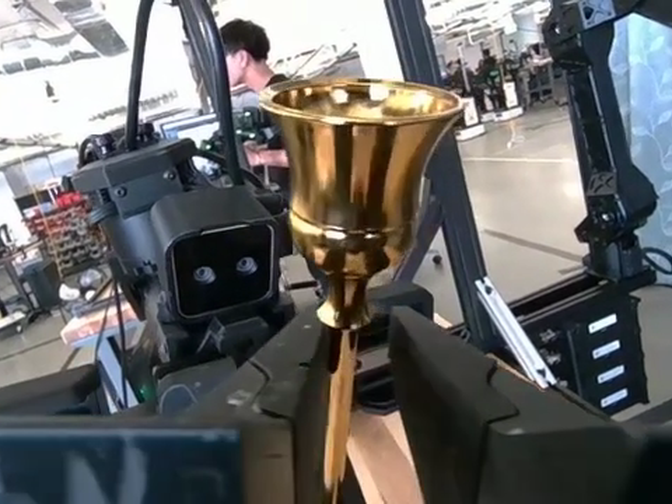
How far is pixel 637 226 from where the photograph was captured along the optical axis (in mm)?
677

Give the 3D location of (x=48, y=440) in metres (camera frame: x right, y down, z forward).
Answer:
(-0.022, 0.015, 0.034)

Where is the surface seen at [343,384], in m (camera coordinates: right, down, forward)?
(0.002, 0.030, 0.102)

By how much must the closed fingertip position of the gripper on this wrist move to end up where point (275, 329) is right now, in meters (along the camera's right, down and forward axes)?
(-0.034, 0.016, 0.100)

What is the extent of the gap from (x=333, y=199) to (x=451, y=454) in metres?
0.05

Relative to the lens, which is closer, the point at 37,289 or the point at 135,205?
the point at 135,205

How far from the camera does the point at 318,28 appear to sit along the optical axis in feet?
14.07

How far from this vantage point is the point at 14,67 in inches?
172.95

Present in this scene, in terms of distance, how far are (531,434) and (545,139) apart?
19.295ft

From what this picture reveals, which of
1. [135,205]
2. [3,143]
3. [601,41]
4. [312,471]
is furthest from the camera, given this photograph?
[3,143]

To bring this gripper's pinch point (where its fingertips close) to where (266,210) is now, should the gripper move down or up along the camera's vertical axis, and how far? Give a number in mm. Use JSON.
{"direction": "up", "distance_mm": 38}

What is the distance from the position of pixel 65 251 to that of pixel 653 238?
17.909 ft

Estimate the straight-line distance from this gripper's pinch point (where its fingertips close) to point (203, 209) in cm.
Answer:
10.8

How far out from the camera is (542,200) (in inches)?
161.73

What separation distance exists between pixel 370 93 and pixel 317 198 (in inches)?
1.17

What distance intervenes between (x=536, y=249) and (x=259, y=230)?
331.0 cm

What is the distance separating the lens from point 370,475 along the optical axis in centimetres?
49.5

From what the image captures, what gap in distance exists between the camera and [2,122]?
4.53 m

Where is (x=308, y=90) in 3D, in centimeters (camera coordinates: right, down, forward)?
(-0.6, -3.4, 9.6)

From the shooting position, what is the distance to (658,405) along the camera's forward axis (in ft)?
5.29

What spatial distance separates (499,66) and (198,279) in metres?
6.02

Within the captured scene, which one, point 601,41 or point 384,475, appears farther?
point 601,41

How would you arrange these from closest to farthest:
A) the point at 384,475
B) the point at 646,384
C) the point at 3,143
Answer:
the point at 384,475, the point at 646,384, the point at 3,143

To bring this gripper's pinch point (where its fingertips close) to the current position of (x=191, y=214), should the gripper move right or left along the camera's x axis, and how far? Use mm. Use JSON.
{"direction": "left", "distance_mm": 66}

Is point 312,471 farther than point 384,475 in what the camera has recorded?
No

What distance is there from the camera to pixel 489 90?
18.066ft

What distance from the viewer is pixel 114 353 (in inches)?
61.31
